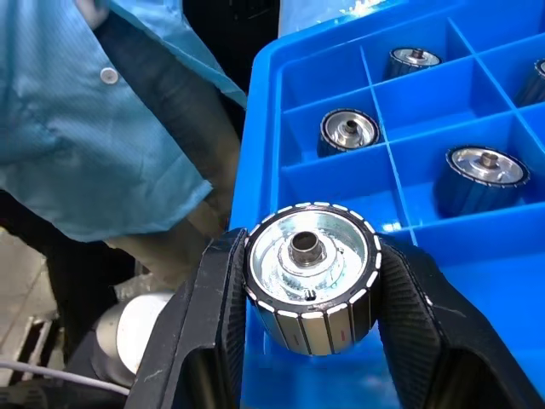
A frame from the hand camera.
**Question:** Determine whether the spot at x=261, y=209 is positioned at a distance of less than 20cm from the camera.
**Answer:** yes

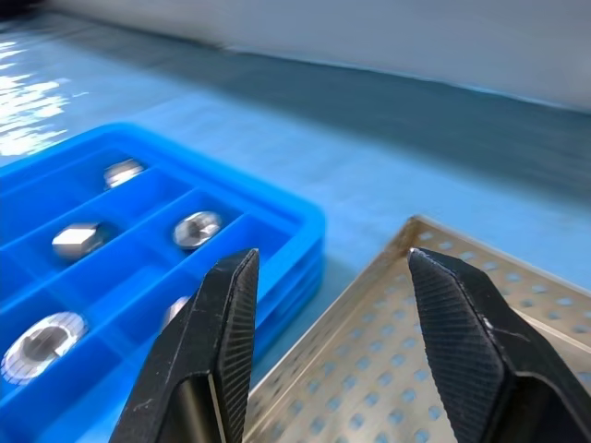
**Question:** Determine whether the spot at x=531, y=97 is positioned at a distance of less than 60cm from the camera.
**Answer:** yes

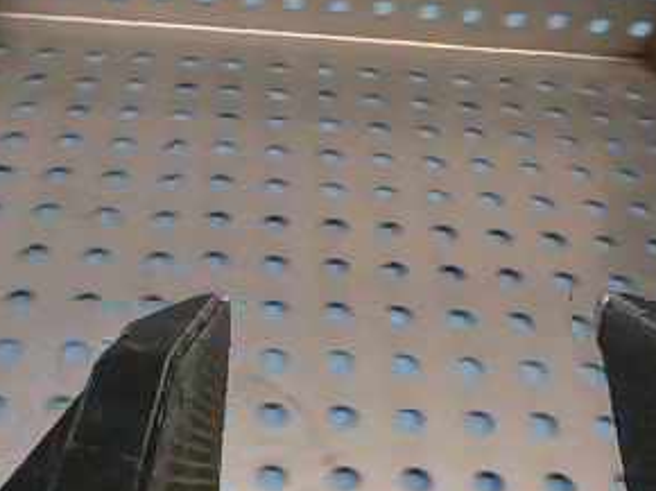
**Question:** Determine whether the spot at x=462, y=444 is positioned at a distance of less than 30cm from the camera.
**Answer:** yes

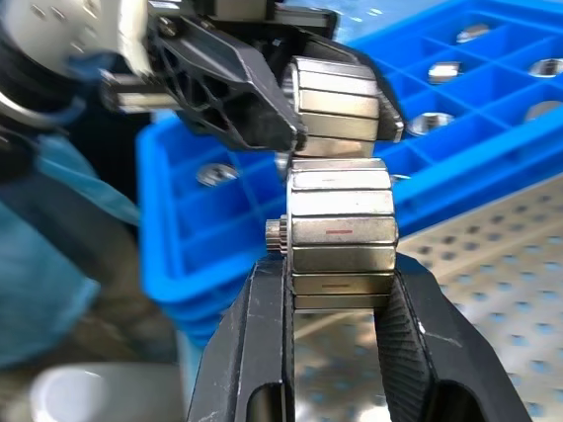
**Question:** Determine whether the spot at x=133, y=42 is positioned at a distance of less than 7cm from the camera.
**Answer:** no

